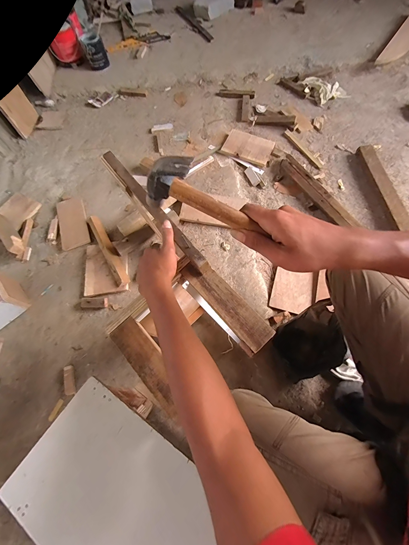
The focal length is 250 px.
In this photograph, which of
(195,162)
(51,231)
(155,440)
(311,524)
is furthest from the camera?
(195,162)

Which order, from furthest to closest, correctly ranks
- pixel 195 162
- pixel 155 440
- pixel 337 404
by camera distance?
pixel 195 162 → pixel 337 404 → pixel 155 440

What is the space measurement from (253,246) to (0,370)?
86.1 centimetres

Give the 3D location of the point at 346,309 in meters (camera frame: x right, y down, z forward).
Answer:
(0.306, 0.079, 0.542)

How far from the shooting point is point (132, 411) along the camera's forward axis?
0.462 metres

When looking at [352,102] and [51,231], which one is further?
[352,102]

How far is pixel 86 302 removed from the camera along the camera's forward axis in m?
0.810

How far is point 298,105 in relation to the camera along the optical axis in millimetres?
1162

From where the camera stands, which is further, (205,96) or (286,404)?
(205,96)

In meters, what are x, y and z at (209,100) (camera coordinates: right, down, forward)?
(0.027, -0.850, 1.244)

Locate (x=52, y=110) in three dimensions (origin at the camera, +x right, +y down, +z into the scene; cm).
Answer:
(-77.4, -82.2, 128.1)

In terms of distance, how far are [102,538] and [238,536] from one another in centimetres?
32.9

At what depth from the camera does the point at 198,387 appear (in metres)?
0.307

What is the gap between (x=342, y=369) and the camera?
27.20 inches

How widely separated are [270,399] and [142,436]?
0.369m

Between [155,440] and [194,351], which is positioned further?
[155,440]

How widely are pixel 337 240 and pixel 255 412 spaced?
28.2cm

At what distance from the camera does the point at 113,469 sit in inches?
16.77

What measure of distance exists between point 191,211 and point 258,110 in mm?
663

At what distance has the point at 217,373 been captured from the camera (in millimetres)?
341

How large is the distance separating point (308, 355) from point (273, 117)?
3.366 ft

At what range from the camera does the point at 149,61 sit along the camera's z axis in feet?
4.409

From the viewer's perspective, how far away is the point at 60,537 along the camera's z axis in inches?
15.51
